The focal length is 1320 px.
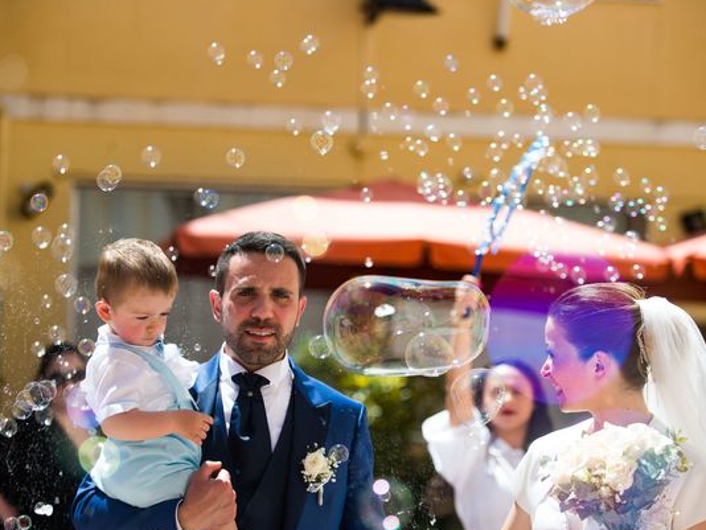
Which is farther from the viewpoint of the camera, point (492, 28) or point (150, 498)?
point (492, 28)

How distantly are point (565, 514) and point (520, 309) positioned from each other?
215 cm

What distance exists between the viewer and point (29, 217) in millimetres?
8996

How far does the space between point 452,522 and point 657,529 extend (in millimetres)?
2153

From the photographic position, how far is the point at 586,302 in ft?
11.0

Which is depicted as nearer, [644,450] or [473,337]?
[644,450]

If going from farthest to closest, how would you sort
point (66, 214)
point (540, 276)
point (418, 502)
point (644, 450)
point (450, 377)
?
point (66, 214) > point (540, 276) > point (450, 377) > point (418, 502) > point (644, 450)

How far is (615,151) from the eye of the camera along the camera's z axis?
950 cm

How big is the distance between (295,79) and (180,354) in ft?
19.9

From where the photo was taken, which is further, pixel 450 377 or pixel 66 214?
pixel 66 214

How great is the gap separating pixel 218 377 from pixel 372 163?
6062 mm

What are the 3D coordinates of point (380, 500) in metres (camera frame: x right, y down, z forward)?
(0.07, 0.61, 3.39)

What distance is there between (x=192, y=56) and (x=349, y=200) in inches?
116

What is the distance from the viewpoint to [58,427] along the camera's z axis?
363 centimetres

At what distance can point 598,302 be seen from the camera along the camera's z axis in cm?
337

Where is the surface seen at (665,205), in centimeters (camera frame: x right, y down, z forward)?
(225, -43, 948)

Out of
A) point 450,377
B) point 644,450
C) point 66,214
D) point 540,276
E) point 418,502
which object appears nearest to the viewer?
point 644,450

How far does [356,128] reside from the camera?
933 centimetres

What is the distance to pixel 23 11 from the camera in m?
9.15

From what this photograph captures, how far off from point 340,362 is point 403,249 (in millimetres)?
2130

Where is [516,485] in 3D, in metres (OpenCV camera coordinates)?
(0.43, 0.58, 3.43)

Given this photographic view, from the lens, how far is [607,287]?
3.44m

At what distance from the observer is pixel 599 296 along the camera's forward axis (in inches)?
133
